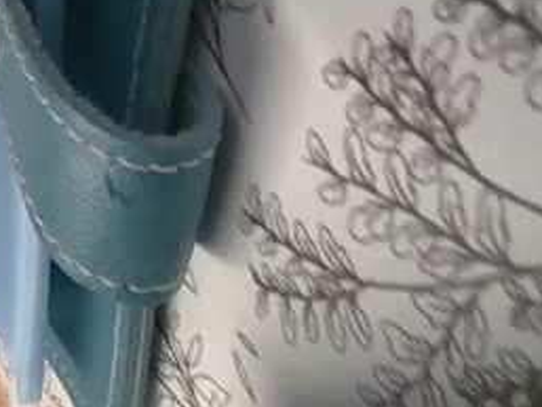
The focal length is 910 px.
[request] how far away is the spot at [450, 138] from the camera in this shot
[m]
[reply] 0.07
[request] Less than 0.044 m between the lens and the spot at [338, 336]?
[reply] no
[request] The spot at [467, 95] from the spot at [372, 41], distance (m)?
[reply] 0.01
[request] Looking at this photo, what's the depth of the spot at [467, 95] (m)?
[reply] 0.06
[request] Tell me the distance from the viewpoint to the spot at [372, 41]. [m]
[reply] 0.07
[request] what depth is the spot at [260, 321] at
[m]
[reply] 0.09
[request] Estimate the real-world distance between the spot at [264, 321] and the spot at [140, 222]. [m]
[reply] 0.02
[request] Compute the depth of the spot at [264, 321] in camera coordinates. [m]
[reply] 0.09
